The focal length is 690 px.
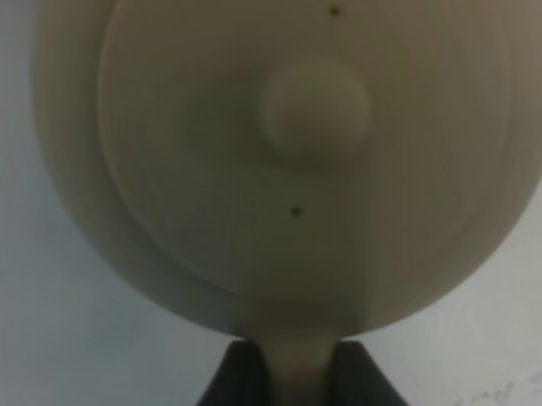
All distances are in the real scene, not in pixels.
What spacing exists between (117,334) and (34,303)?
23 mm

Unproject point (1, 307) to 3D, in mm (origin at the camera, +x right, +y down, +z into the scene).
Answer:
(-71, 28, 187)

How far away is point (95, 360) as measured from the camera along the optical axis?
19.4 cm

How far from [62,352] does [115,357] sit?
14mm

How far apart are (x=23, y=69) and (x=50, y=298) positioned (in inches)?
2.39

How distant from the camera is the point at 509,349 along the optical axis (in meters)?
0.19

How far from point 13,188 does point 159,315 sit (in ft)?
0.16

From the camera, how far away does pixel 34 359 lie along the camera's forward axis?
193 millimetres

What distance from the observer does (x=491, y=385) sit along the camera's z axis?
0.629 ft

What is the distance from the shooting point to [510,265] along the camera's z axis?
0.18 m

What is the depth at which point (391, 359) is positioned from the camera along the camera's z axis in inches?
7.49

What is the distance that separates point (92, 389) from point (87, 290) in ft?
0.10

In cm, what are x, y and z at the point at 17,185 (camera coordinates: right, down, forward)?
(-6.3, -0.4, 17.5)

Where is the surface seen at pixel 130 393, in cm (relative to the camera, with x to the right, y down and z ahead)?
(-3.9, 5.3, 19.7)

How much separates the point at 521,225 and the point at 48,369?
13.2 centimetres

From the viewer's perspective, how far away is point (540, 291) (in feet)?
0.60

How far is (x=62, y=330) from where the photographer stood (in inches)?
7.49

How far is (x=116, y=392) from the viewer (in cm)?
19.7
